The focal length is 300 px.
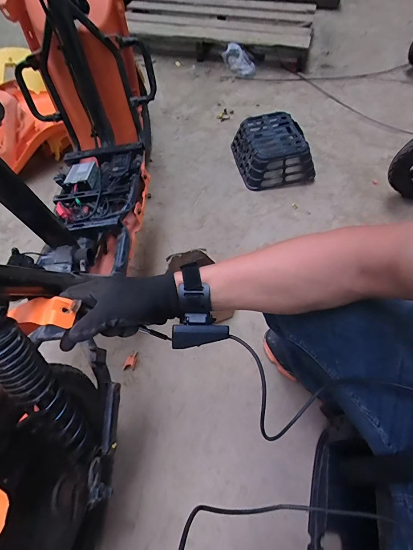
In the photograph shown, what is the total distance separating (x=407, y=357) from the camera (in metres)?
0.366

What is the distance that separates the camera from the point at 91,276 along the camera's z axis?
479 millimetres

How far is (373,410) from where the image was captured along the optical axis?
400 millimetres

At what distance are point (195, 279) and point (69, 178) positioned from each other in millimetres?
626

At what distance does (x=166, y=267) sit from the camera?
0.820m

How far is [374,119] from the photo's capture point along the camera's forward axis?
1351 mm

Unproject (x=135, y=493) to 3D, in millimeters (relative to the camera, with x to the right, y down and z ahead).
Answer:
(-145, 446, 618)

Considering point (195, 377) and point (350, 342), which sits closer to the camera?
point (350, 342)

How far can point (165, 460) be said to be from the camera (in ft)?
2.108

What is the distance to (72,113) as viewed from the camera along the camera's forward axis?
91.9 centimetres

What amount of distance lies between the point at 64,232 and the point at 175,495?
571 millimetres

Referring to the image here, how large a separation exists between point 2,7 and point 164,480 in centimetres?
112.2

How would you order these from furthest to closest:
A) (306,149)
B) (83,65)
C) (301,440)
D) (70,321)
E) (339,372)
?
(306,149), (83,65), (301,440), (339,372), (70,321)

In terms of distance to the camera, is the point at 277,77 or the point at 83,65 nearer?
the point at 83,65

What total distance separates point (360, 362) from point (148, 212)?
2.838ft

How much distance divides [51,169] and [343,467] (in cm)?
131.2

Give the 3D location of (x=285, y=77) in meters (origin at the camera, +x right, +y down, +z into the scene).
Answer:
(0.405, -1.015, 1.556)

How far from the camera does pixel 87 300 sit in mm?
368

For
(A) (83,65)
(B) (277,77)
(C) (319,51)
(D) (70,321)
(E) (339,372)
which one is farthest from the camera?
(C) (319,51)

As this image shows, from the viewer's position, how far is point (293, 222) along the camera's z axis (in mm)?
1055

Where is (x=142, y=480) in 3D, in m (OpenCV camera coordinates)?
(-0.133, 0.427, 0.627)

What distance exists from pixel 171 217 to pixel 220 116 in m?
0.649

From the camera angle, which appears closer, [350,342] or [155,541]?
[350,342]
